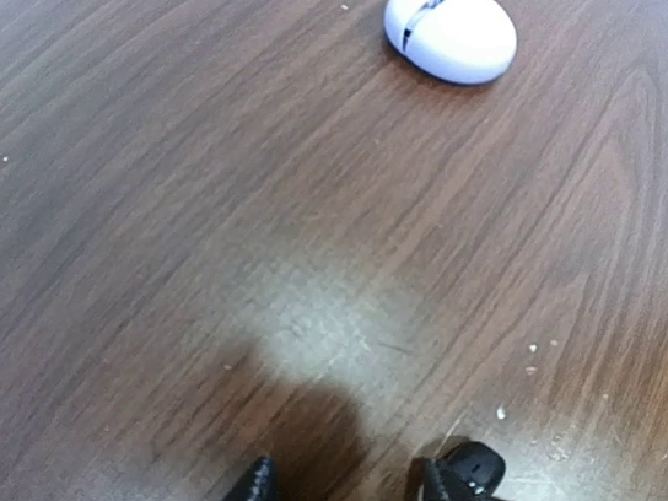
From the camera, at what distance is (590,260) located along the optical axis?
0.12m

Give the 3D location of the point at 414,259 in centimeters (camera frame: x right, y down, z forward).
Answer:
(2.3, 0.3, 11.8)

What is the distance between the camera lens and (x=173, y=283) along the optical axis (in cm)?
11.1

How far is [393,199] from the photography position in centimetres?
12.4

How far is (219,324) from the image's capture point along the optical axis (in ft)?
0.35

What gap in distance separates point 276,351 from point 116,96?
0.11 m

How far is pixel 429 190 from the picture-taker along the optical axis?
4.96 inches

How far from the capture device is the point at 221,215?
0.390 ft

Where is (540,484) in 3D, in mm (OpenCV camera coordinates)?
(60, 68, 97)

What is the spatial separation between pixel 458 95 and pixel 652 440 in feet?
0.47

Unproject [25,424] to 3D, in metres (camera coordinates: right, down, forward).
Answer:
(-0.093, 0.051, 0.093)

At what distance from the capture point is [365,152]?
0.424 feet

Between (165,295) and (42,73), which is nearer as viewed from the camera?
(165,295)

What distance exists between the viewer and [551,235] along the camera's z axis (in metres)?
0.12

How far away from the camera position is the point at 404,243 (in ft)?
0.39

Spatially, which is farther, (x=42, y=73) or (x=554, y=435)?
(x=42, y=73)

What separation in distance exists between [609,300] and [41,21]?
0.27 m

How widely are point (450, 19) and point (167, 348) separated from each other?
0.14 metres

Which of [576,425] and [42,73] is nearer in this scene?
[576,425]

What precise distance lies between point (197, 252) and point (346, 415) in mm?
62
